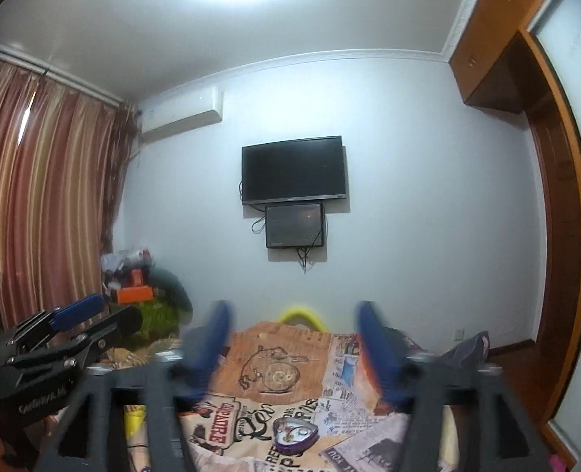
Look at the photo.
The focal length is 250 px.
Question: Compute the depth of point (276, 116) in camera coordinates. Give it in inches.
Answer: 70.0

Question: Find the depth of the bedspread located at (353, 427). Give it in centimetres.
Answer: 43.5

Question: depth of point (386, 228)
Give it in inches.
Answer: 63.0

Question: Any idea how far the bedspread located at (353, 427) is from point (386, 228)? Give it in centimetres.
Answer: 135.3

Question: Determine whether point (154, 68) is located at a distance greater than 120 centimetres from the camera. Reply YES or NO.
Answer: YES

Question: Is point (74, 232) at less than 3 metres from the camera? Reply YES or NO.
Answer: YES

